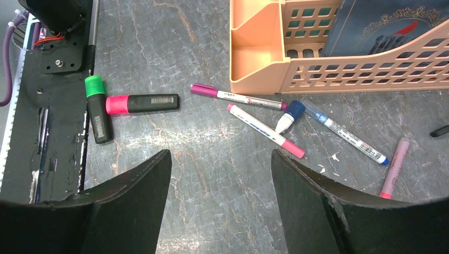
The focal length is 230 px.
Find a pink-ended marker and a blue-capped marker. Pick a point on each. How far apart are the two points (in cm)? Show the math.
Pink-ended marker: pixel (234, 109), depth ≈ 32.4 cm
Blue-capped marker: pixel (295, 109), depth ≈ 31.0 cm
Gap in the image plane ≈ 8.1 cm
Depth gap = 32.4 - 31.0 = 1.4 cm
Straight-line distance = sqrt(gap in the image plane^2 + depth gap^2) = sqrt(8.1^2 + 1.4^2) = 8.2 cm
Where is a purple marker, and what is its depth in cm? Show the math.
Pixel: (201, 89)
Opposite edges: (191, 87), (286, 106)
Span in pixels = sqrt((286 - 191)^2 + (106 - 87)^2) = 97 px
Actual span ≈ 14.1 cm
Distance = focal length * actual span / span in pixels = 230 * 14.1 / 97 = 33.4 cm
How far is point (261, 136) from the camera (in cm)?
32.1
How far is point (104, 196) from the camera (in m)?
0.074
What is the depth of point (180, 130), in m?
0.332
